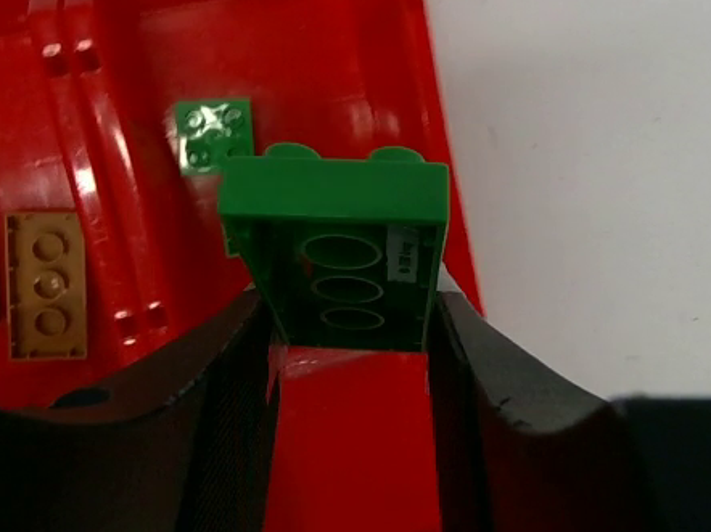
Q1. Splitting the picture with one vertical line so the small green lego at pixel (213, 132) and the green studded lego at pixel (337, 237) land on different sides, which side gets the small green lego at pixel (213, 132): right or left?
A1. left

Q2. If a level laser beam moves upward across the image from its bottom, which of the small green lego at pixel (213, 132) or the green studded lego at pixel (337, 237) does it cross first?
A2. the green studded lego

Q3. To make the small green lego at pixel (213, 132)'s bounding box enclose the green studded lego at pixel (337, 237) as well, do you extend it on the right or left side?
A3. right

Q4. Would a student be correct in claiming the camera is closer to the small green lego at pixel (213, 132) than to the green studded lego at pixel (337, 237)?
A4. no

Q5. If the photo were flipped upside down, which of the small green lego at pixel (213, 132) or the green studded lego at pixel (337, 237) would end up nearer the bottom edge?
A5. the small green lego

